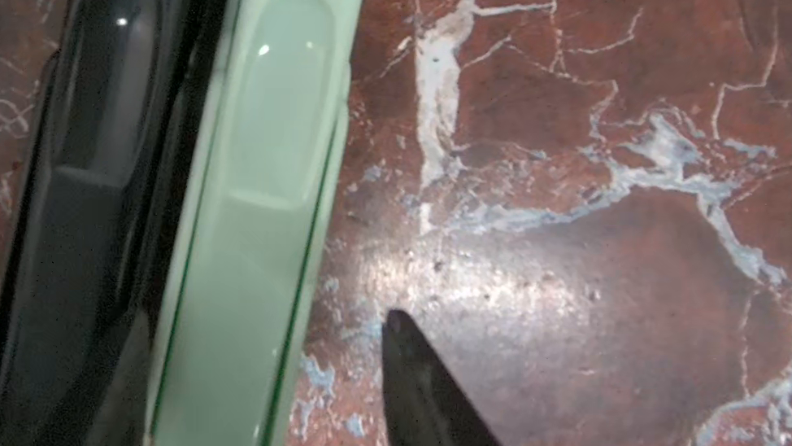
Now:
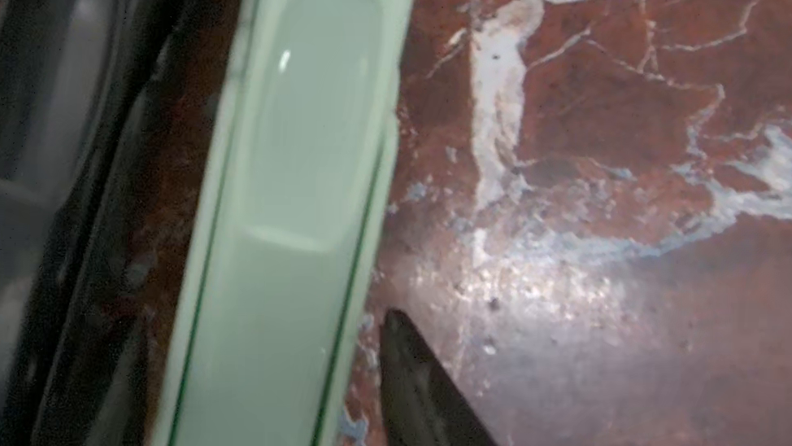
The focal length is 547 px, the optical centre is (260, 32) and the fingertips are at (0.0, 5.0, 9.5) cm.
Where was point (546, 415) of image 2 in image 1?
[482, 359]
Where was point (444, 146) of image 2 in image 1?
[395, 134]
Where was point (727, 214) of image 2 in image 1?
[622, 186]
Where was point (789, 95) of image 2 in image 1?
[668, 89]
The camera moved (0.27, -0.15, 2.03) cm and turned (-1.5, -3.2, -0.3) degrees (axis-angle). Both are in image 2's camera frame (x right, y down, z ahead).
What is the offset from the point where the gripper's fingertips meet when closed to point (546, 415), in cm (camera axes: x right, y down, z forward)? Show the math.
Same point in image 1: (482, 359)
Lens distortion: small
With the camera's turn undone = (482, 359) rotated by (1.5, 3.2, 0.3) degrees = (513, 349)
Parallax in y = 349 - 415 = -66 px
Pixels from centre = 349 - 32 = 317 px
Depth = (focal length * move down - pixels from centre * move ahead) / parallax = (547 * (-0.15) - 317 * 2.03) / (-66) = (-82.05 - 643.51) / (-66) = -725.56 / (-66) = 11.0 cm
Right of the camera ~ 5.8 cm
Down from the camera ~ 7.2 cm
Offset = (right, down, depth) - fingertips = (5.8, 7.2, 11.0) - (0.0, 5.0, 9.5) = (5.8, 2.2, 1.5) cm
Between the fingers? no
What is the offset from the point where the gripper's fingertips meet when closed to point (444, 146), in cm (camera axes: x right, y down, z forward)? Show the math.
Same point in image 1: (395, 134)
Lens distortion: small
With the camera's turn undone = (395, 134) rotated by (1.5, 3.2, 0.3) degrees = (427, 121)
Parallax in y = 121 - 146 = -25 px
Pixels from centre = 121 - 32 = 89 px
Depth = (focal length * move down - pixels from centre * move ahead) / parallax = (547 * (-0.15) - 89 * 2.03) / (-25) = (-82.05 - 180.67) / (-25) = -262.72 / (-25) = 10.5 cm
Right of the camera ~ 3.5 cm
Down from the camera ~ 2.0 cm
Offset = (right, down, depth) - fingertips = (3.5, 2.0, 10.5) - (0.0, 5.0, 9.5) = (3.5, -3.0, 1.0) cm
Between the fingers? no
